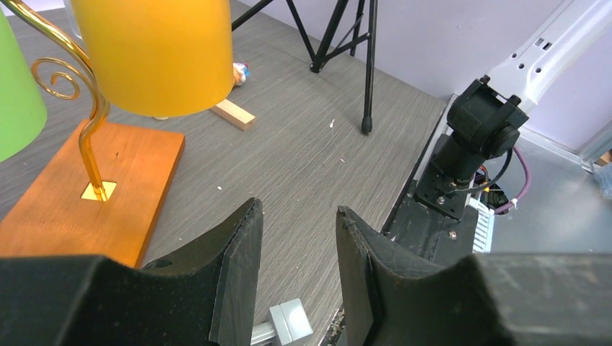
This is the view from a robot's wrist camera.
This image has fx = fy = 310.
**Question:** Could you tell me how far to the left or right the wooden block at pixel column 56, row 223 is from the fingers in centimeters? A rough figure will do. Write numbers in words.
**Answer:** Left: twenty-three centimetres.

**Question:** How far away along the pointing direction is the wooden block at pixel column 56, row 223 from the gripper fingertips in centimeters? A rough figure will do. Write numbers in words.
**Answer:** Seven centimetres.

